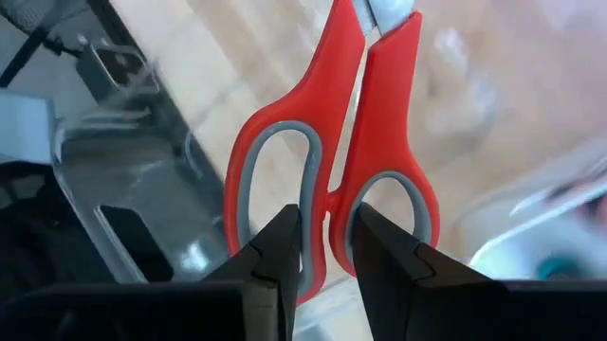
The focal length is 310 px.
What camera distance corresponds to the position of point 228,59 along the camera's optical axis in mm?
259

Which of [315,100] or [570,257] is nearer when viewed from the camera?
[315,100]

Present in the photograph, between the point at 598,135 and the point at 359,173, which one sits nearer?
the point at 359,173

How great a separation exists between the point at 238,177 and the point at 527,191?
16.7 cm

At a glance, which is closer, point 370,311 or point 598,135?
point 370,311

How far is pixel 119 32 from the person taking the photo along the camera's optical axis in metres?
0.288

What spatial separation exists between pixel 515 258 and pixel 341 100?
8.00 inches

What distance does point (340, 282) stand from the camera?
25.6cm

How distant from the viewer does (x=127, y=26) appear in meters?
0.285

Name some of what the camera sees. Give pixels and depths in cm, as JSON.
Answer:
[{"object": "red scissors", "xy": [327, 170], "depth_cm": 9.2}]

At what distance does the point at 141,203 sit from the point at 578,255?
302mm

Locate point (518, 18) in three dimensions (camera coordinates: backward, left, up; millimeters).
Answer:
(-193, -137, 95)

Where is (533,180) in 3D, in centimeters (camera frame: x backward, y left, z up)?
(-19.0, -14.4, -0.7)

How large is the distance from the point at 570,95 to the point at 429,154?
0.294ft

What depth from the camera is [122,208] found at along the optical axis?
0.697ft

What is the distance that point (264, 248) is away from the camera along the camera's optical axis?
0.073 m

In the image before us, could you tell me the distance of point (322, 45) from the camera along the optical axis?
0.270 feet

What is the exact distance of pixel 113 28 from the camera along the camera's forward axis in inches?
11.36
